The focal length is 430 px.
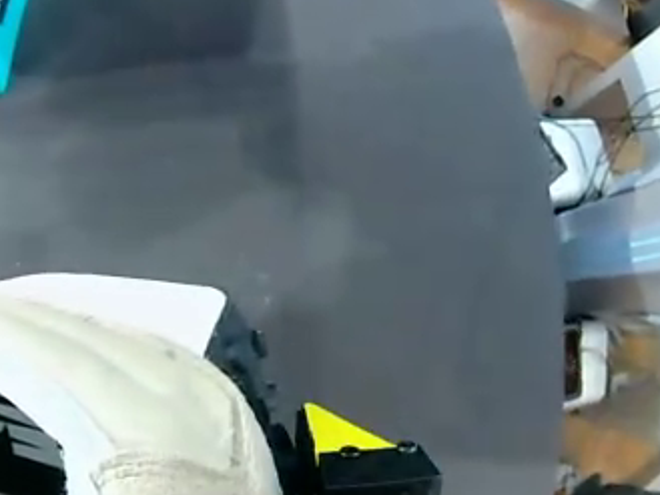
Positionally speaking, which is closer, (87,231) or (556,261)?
(87,231)

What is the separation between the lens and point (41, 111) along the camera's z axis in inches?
15.05

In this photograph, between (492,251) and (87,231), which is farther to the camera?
(492,251)

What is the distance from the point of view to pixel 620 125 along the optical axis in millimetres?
971

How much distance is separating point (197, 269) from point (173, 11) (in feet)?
1.015

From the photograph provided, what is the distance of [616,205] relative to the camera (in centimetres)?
69.4

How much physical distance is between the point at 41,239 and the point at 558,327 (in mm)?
585

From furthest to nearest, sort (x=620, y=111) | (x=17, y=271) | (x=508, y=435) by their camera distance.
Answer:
(x=620, y=111) → (x=508, y=435) → (x=17, y=271)

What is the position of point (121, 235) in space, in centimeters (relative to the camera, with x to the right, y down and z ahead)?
(-20.4, -1.2, 38.2)

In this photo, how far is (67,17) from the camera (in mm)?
400

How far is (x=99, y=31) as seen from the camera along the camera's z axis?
404 millimetres

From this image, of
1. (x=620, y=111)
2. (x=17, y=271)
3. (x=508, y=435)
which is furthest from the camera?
(x=620, y=111)

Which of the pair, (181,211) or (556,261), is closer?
(181,211)

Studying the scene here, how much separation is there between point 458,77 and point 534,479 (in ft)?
1.610

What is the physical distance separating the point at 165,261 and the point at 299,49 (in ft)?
0.896

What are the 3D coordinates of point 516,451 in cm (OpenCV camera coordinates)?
(22.4, 23.3, 41.9)

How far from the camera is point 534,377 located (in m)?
0.432

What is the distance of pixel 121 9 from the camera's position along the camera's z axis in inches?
16.22

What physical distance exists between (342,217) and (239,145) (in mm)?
126

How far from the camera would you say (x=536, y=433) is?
0.425 meters

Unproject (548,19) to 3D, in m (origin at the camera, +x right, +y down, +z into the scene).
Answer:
(0.978, -0.957, 1.459)

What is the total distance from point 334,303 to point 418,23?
353 millimetres

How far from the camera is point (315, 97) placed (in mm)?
432
